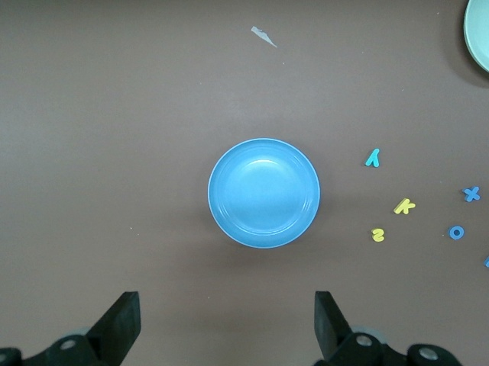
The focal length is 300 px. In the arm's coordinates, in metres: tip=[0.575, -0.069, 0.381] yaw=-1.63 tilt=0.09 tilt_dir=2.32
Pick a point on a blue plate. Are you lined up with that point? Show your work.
Blue plate: pixel (263, 196)
Going straight down, the gripper lands at: (254, 187)
Gap right in the image: about 0.017 m
Gap up in the image: about -0.015 m
Image right, in the arm's axes = (cos(yaw), sin(yaw)) = (cos(-1.63), sin(-1.63)) = (-0.059, -0.998)
Image up, in the arm's axes = (-sin(yaw), cos(yaw)) = (0.998, -0.059)
Move = gap right * image right + gap up * image up = 0.017 * (-0.059, -0.998) + (-0.015) * (0.998, -0.059) = (-0.016, -0.016) m
Target = tip + move = (0.575, -0.069) + (-0.016, -0.016) = (0.559, -0.085) m
Distance to move = sqrt((-0.016)^2 + (-0.016)^2) = 0.023 m
Lined up (within 0.02 m)? 0.023 >= 0.02, so no
